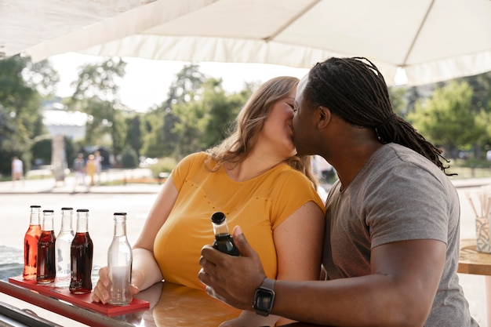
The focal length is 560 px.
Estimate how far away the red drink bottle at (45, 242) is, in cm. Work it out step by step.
Edge pixels: (46, 209), (46, 284)
Physical span ≈ 27.9 cm
Span in the image = 284 - 209 = 75 px
Distance = focal length · physical span / span in the image = 560 · 27.9 / 75 = 208.3 cm
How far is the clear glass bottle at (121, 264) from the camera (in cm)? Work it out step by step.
Edge pixels: (120, 212), (120, 305)
Physical span ≈ 29.5 cm
Span in the image = 305 - 212 = 93 px
Distance = focal length · physical span / span in the image = 560 · 29.5 / 93 = 177.6 cm
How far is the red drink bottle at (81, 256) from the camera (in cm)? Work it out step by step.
Edge pixels: (83, 208), (80, 294)
Physical span ≈ 28.9 cm
Span in the image = √((83 - 80)² + (294 - 208)²) = 86 px
Distance = focal length · physical span / span in the image = 560 · 28.9 / 86 = 188.2 cm
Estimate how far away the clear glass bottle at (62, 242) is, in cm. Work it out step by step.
Edge pixels: (67, 207), (60, 287)
Physical span ≈ 29.3 cm
Span in the image = √((67 - 60)² + (287 - 207)²) = 80 px
Distance = focal length · physical span / span in the image = 560 · 29.3 / 80 = 205.1 cm
